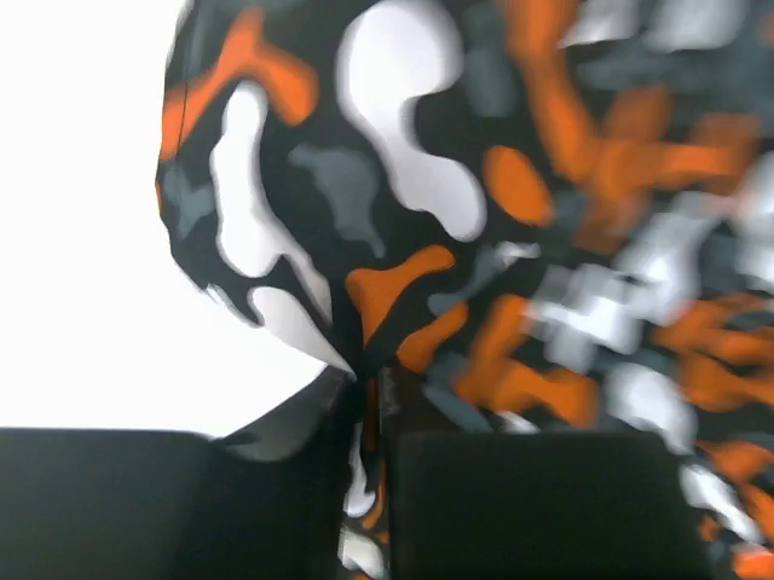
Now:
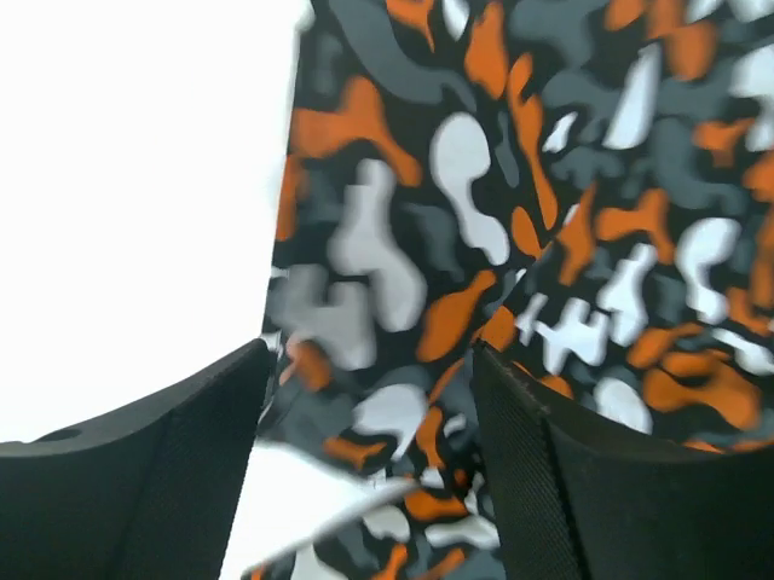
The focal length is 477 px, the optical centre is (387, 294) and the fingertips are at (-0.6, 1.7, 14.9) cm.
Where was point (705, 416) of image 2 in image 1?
[760, 415]
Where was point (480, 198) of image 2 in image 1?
[429, 129]
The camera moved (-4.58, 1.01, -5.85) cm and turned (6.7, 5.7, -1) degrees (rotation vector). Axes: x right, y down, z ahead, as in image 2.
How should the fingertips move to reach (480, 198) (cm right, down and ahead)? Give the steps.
In image 1: (429, 129)
Lens distortion: small
Corrected for the turn = (429, 129) rotated by (-6.7, -5.7, 1) degrees = (383, 190)
Parallax in x = 383 - 480 = -97 px
Pixels from centre = 383 - 387 = -4 px
Depth = (focal length * move right - pixels from centre * move ahead) / parallax = (477 * (-4.58) - (-4) * (-5.85)) / (-97) = (-2184.66 - 23.4) / (-97) = -2208.06 / (-97) = 22.8 cm
Right of the camera = (x - centre x) * depth / focal length = (480 - 387) * 22.8 / 477 = 4.4 cm
Down from the camera = (y - centre y) * depth / focal length = (198 - 294) * 22.8 / 477 = -4.6 cm
From the fingertips = (right, down, depth) - fingertips = (4.4, -4.6, 22.8) - (-0.6, 1.7, 14.9) = (5.0, -6.3, 7.9) cm
Between the fingers? no
